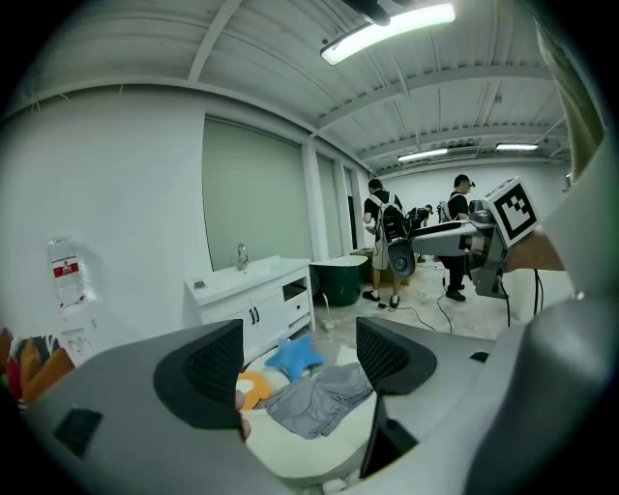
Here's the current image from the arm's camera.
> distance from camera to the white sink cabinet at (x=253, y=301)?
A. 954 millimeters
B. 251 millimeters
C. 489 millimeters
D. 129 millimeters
A. 954 millimeters
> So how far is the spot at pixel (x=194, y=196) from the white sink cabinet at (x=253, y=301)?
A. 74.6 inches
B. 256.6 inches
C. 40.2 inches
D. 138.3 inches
C. 40.2 inches
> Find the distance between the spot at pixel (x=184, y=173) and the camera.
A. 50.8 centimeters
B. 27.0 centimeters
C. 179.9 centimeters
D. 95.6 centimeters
D. 95.6 centimeters
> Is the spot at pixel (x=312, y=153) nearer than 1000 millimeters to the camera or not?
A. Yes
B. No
B. No
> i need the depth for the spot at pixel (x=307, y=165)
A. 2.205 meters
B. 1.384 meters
A. 2.205 meters
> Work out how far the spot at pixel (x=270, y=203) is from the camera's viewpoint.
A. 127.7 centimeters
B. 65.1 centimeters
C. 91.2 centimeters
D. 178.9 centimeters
D. 178.9 centimeters
